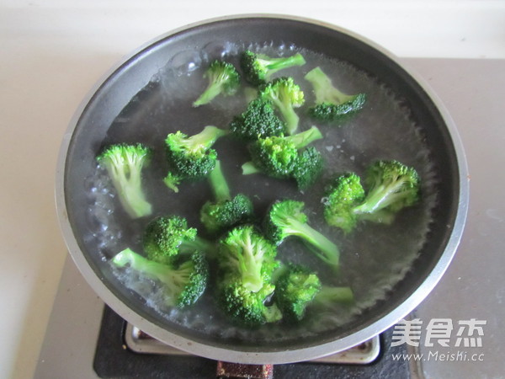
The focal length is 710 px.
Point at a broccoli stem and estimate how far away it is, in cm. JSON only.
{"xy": [141, 264], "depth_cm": 46.5}
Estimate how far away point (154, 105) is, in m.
0.532
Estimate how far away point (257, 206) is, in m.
0.490
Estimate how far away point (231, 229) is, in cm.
46.4
